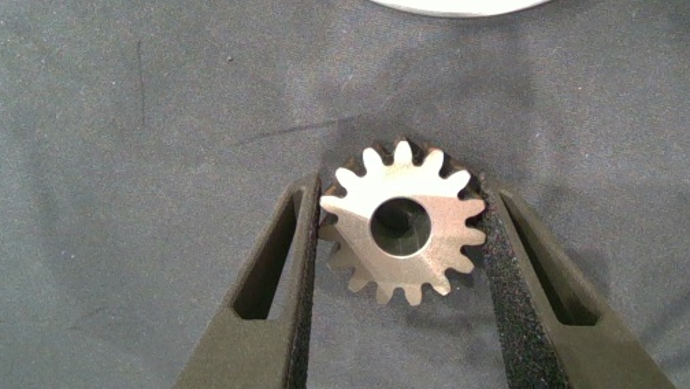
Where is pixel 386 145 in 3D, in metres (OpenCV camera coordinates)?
(0.013, -0.014, 0.132)

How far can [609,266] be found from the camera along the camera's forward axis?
135mm

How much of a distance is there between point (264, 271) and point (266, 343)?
2.2 cm

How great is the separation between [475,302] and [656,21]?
0.317ft

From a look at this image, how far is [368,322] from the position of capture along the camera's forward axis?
0.144 meters

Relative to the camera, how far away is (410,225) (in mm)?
123

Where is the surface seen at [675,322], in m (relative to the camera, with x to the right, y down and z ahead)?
(0.106, 0.041, 0.137)

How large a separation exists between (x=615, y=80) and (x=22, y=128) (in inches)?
7.06

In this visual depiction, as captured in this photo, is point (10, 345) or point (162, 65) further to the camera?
point (10, 345)

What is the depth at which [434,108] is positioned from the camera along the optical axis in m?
0.129

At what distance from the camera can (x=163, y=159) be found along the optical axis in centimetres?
13.9

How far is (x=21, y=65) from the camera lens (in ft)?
0.449

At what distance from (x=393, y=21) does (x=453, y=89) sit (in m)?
0.026

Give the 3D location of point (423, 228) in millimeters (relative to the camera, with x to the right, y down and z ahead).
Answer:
(21, 9, 116)

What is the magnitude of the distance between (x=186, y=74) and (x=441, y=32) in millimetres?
75

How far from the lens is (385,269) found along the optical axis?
11.3 cm

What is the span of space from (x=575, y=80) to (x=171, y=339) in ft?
0.498

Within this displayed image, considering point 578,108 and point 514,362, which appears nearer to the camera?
point 514,362

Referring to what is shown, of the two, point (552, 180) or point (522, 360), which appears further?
point (552, 180)

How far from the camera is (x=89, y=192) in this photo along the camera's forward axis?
0.143 meters

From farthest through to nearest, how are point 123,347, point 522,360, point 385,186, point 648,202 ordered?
point 123,347 → point 648,202 → point 385,186 → point 522,360

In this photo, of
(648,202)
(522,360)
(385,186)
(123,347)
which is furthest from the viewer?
(123,347)

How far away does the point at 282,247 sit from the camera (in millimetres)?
103
